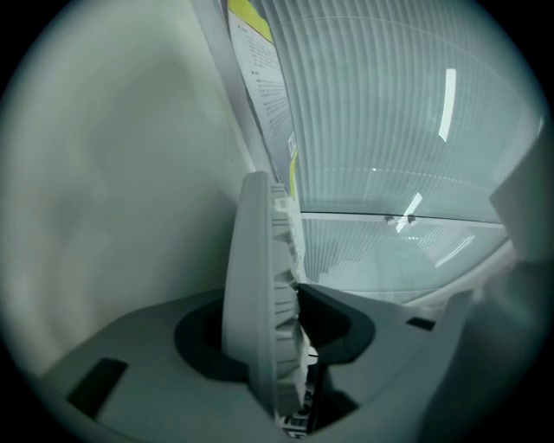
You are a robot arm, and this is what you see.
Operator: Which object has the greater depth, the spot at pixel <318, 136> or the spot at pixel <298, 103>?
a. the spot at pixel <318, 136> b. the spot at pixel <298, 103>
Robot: a. the spot at pixel <318, 136>
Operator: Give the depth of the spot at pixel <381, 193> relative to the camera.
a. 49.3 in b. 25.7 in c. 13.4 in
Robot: c. 13.4 in
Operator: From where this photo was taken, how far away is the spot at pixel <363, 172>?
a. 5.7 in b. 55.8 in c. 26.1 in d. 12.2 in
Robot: d. 12.2 in
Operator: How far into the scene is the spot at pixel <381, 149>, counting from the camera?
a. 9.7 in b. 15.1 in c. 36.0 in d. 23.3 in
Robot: a. 9.7 in
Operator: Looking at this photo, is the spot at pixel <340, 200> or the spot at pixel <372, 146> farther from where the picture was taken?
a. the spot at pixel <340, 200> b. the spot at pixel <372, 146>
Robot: a. the spot at pixel <340, 200>
